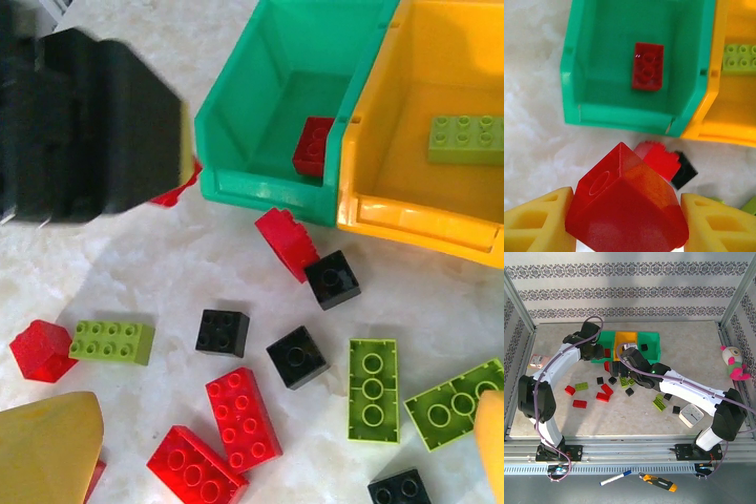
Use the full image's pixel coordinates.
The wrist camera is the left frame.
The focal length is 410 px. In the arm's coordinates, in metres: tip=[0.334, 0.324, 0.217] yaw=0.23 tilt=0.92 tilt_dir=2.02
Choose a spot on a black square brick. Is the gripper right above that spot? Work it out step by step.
Black square brick: pixel (332, 279)
Where the gripper would land: (372, 435)
Offset right in the image ≈ -0.019 m
Offset up in the image ≈ 0.105 m
Image right, in the arm's axes = (cos(yaw), sin(yaw)) = (cos(0.23), sin(0.23)) = (0.974, 0.228)
Image up, in the arm's axes = (-sin(yaw), cos(yaw)) = (-0.228, 0.974)
Move = offset right * image right + offset up * image up = -0.019 * (0.974, 0.228) + 0.105 * (-0.228, 0.974) = (-0.042, 0.098) m
Target = tip + move = (0.334, 0.324) + (-0.042, 0.098) = (0.292, 0.422) m
Distance to move = sqrt((-0.042)^2 + 0.098^2) = 0.107 m
Lined up (within 0.02 m)? 0.107 >= 0.02, so no
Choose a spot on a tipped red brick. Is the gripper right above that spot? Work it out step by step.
Tipped red brick: pixel (287, 242)
Where the gripper would land: (372, 435)
Offset right in the image ≈ -0.040 m
Offset up in the image ≈ 0.117 m
Image right, in the arm's axes = (cos(yaw), sin(yaw)) = (cos(0.23), sin(0.23)) = (0.974, 0.228)
Image up, in the arm's axes = (-sin(yaw), cos(yaw)) = (-0.228, 0.974)
Move = offset right * image right + offset up * image up = -0.040 * (0.974, 0.228) + 0.117 * (-0.228, 0.974) = (-0.066, 0.105) m
Target = tip + move = (0.334, 0.324) + (-0.066, 0.105) = (0.268, 0.429) m
Distance to move = sqrt((-0.066)^2 + 0.105^2) = 0.124 m
Lined up (within 0.02 m)? 0.124 >= 0.02, so no
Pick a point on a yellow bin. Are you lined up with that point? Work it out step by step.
Yellow bin: pixel (428, 226)
Where the gripper would land: (372, 435)
Offset right in the image ≈ 0.051 m
Offset up in the image ≈ 0.128 m
Image right, in the arm's axes = (cos(yaw), sin(yaw)) = (cos(0.23), sin(0.23)) = (0.974, 0.228)
Image up, in the arm's axes = (-sin(yaw), cos(yaw)) = (-0.228, 0.974)
Move = offset right * image right + offset up * image up = 0.051 * (0.974, 0.228) + 0.128 * (-0.228, 0.974) = (0.020, 0.136) m
Target = tip + move = (0.334, 0.324) + (0.020, 0.136) = (0.354, 0.460) m
Distance to move = sqrt(0.020^2 + 0.136^2) = 0.137 m
Lined up (within 0.02 m)? 0.137 >= 0.02, so no
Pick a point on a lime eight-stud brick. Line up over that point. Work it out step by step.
Lime eight-stud brick: pixel (474, 139)
Where the gripper would land: (372, 435)
Offset right in the image ≈ 0.097 m
Offset up in the image ≈ 0.204 m
Image right, in the arm's axes = (cos(yaw), sin(yaw)) = (cos(0.23), sin(0.23)) = (0.974, 0.228)
Image up, in the arm's axes = (-sin(yaw), cos(yaw)) = (-0.228, 0.974)
Move = offset right * image right + offset up * image up = 0.097 * (0.974, 0.228) + 0.204 * (-0.228, 0.974) = (0.048, 0.221) m
Target = tip + move = (0.334, 0.324) + (0.048, 0.221) = (0.382, 0.545) m
Distance to move = sqrt(0.048^2 + 0.221^2) = 0.226 m
Lined up before the move (within 0.02 m)? 0.226 >= 0.02, so no
